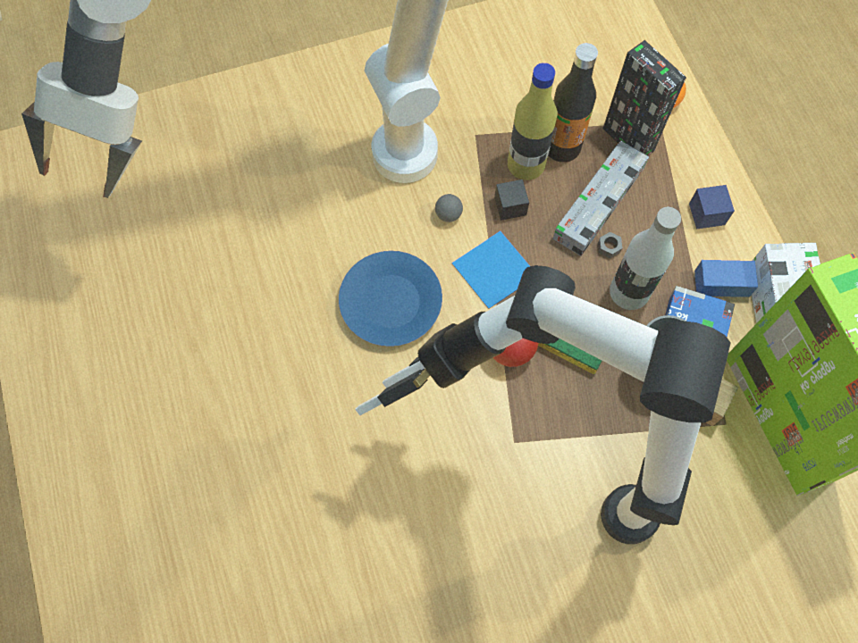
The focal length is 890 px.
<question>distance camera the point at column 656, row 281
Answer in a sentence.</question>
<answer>The point at column 656, row 281 is at a depth of 4.0 ft.</answer>
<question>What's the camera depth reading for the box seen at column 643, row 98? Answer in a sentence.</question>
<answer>The box seen at column 643, row 98 appears at a camera distance of 4.2 ft.</answer>
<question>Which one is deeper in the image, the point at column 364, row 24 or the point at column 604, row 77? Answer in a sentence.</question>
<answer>Between the point at column 604, row 77 and the point at column 364, row 24, the one lying at greater depth is the point at column 364, row 24.</answer>
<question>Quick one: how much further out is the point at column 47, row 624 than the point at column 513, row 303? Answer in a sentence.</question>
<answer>The additional distance from the camera to the point at column 47, row 624, beyond the point at column 513, row 303, is 0.7 ft.</answer>
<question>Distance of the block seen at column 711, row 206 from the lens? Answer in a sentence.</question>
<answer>The picture puts the block seen at column 711, row 206 at a depth of 4.4 ft.</answer>
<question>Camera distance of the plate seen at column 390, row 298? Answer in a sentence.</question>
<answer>In camera coordinates, the plate seen at column 390, row 298 has a depth of 4.3 ft.</answer>
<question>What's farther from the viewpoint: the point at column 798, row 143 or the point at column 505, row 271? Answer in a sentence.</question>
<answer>Depth comparison of the point at column 798, row 143 and the point at column 505, row 271: the farther is the point at column 798, row 143.</answer>
